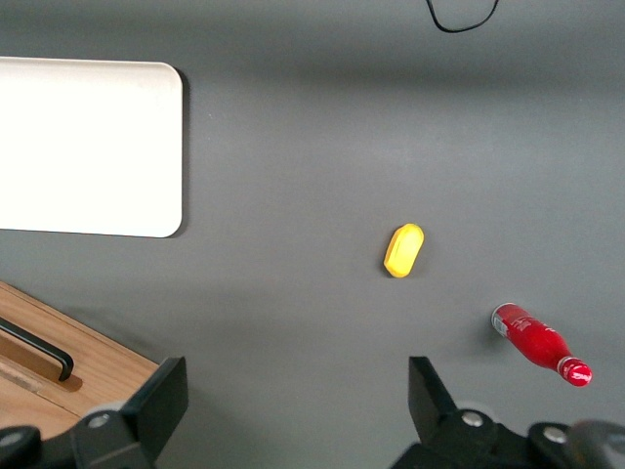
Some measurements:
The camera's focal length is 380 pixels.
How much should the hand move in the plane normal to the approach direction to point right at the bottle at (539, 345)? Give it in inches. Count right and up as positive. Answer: +11.4, -5.0
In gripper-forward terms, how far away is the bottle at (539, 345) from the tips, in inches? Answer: 12.0
